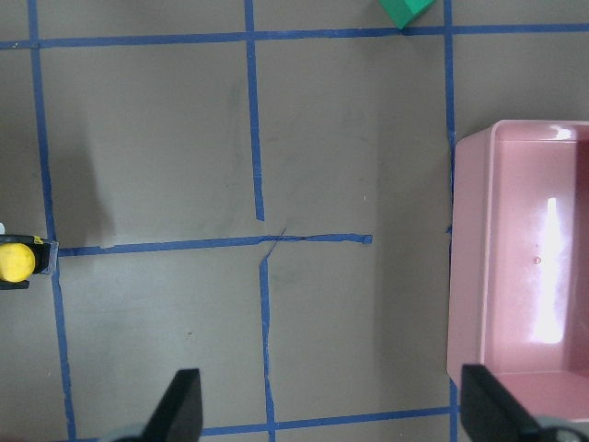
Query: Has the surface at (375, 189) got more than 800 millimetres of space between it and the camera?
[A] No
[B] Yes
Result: A
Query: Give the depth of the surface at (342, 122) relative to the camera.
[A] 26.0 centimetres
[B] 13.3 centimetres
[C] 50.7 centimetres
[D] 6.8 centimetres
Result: C
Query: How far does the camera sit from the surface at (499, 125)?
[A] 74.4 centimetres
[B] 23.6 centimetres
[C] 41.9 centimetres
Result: C
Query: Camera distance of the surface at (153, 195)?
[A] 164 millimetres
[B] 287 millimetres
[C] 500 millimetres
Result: C
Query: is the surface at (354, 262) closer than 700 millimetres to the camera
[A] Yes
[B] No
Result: A
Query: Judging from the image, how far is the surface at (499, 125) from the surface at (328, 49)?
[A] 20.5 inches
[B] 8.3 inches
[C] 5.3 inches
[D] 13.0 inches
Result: B
